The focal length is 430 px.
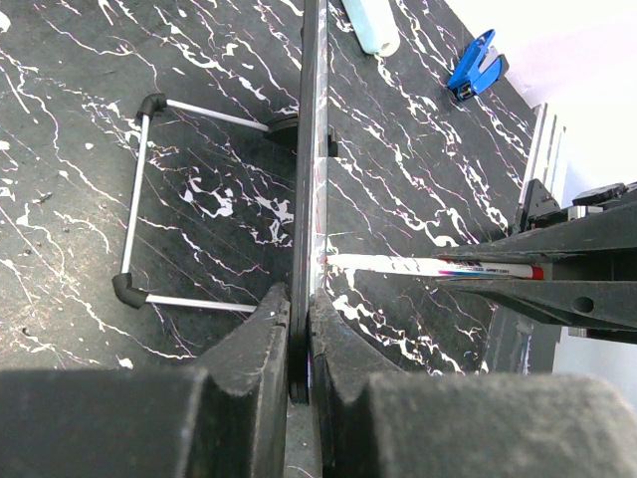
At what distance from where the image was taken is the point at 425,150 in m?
0.510

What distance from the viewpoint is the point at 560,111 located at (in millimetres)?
748

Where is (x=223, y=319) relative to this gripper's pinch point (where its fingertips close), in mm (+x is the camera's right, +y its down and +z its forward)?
(-61, 38, 156)

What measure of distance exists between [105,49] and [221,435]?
343mm

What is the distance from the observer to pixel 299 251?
13.1 centimetres

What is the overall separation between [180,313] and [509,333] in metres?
0.388

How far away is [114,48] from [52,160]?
10.5 cm

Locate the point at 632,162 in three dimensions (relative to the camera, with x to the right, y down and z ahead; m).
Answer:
(0.556, -0.135, 0.772)

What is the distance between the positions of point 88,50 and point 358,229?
0.860 feet

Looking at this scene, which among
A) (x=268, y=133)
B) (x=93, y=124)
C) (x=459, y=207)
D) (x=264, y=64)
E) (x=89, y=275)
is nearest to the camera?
(x=89, y=275)

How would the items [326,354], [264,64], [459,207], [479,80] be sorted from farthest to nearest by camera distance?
[479,80] > [459,207] > [264,64] > [326,354]

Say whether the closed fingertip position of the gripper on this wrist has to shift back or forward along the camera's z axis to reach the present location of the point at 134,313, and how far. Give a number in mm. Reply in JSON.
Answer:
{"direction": "forward", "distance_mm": 123}

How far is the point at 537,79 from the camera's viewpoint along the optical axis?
0.721m

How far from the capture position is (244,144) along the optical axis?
0.359 meters

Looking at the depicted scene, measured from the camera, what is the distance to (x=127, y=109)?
30.7cm

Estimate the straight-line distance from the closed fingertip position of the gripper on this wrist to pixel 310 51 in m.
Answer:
0.087

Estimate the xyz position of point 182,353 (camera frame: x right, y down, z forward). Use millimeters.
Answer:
(-91, 76, 282)

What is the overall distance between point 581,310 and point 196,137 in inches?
11.00

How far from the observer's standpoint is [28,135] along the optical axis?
26.2 cm

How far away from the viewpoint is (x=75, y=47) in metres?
0.296

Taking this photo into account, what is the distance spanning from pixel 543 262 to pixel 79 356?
27.7 centimetres

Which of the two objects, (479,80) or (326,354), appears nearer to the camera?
(326,354)

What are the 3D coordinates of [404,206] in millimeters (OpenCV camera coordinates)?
(91, -34, 459)

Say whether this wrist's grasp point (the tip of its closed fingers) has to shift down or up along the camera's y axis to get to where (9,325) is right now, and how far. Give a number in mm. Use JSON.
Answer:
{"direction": "down", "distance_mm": 29}

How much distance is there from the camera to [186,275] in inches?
11.74

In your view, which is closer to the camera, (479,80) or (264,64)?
(264,64)

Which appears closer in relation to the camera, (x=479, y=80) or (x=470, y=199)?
(x=470, y=199)
